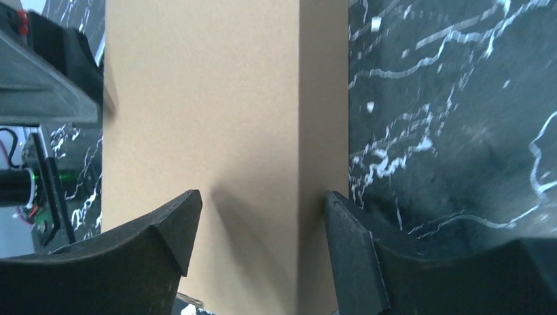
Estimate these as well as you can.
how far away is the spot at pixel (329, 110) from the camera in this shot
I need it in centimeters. Looks like 15.9 centimeters.
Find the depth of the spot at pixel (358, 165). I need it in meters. 0.176 meters.
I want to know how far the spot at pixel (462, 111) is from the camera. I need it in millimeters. 147 millimeters, roughly.
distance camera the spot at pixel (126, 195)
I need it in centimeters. It's 21.1 centimeters away.
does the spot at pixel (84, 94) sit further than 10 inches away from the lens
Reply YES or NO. NO
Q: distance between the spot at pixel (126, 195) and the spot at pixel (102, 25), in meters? Just about 0.281 meters.
